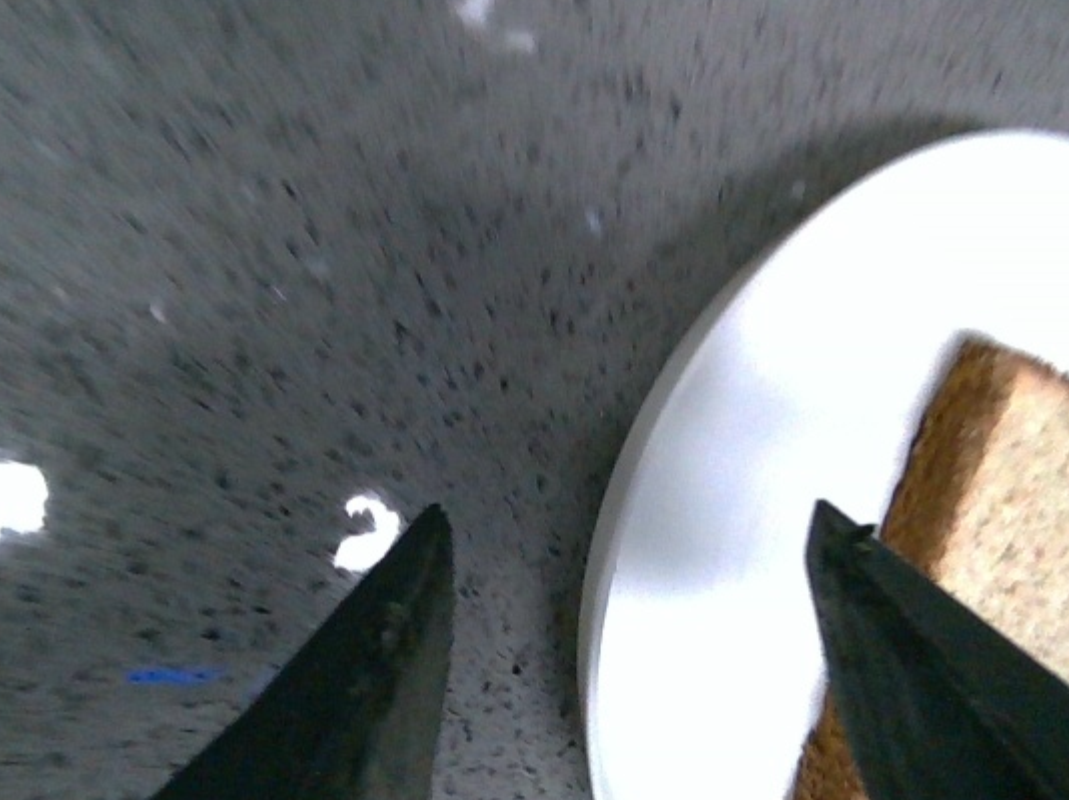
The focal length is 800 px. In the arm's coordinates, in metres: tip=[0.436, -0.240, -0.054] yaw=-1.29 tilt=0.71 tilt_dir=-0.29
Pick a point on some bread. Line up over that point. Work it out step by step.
Bread: pixel (1039, 493)
Where the gripper would land: (504, 502)
Gap right in the picture: about 0.101 m
Gap up in the picture: about 0.002 m
Picture right, in the arm's axes = (cos(yaw), sin(yaw)) = (cos(-1.29), sin(-1.29)) = (0.277, -0.961)
Picture up, in the arm's axes = (-sin(yaw), cos(yaw)) = (0.961, 0.277)
Move = gap right * picture right + gap up * picture up = 0.101 * (0.277, -0.961) + 0.002 * (0.961, 0.277) = (0.030, -0.097) m
Target = tip + move = (0.436, -0.240) + (0.030, -0.097) = (0.466, -0.337) m
Length of the move = sqrt(0.030^2 + (-0.097)^2) = 0.102 m
Lined up to begin with (within 0.02 m)? 0.102 >= 0.02, so no
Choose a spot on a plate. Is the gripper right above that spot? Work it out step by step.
Plate: pixel (1027, 239)
Where the gripper would land: (504, 502)
Gap right in the picture: about 0.115 m
Gap up in the picture: about 0.056 m
Picture right, in the arm's axes = (cos(yaw), sin(yaw)) = (cos(-1.29), sin(-1.29)) = (0.277, -0.961)
Picture up, in the arm's axes = (-sin(yaw), cos(yaw)) = (0.961, 0.277)
Move = gap right * picture right + gap up * picture up = 0.115 * (0.277, -0.961) + 0.056 * (0.961, 0.277) = (0.086, -0.095) m
Target = tip + move = (0.436, -0.240) + (0.086, -0.095) = (0.522, -0.335) m
Length of the move = sqrt(0.086^2 + (-0.095)^2) = 0.128 m
Lined up (within 0.02 m)? 0.128 >= 0.02, so no
